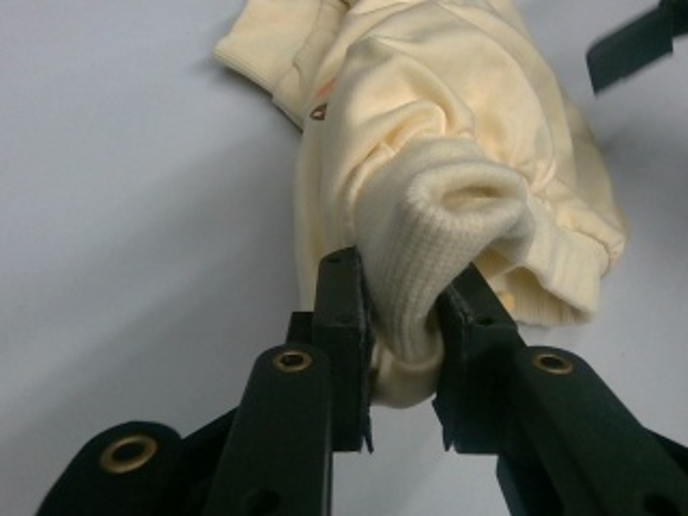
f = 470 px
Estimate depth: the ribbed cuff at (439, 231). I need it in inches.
The z-distance from the camera to the ribbed cuff at (439, 231) is 3.4 in.
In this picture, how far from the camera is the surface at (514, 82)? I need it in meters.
From the lens, the surface at (514, 82) is about 0.160 m away.
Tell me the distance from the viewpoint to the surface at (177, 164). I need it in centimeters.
The depth of the surface at (177, 164) is 19.3 cm.
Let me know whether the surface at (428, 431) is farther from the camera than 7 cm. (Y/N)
Y
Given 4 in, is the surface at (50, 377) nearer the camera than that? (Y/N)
N
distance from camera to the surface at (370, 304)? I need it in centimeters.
The z-distance from the camera to the surface at (370, 304) is 9.7 cm.
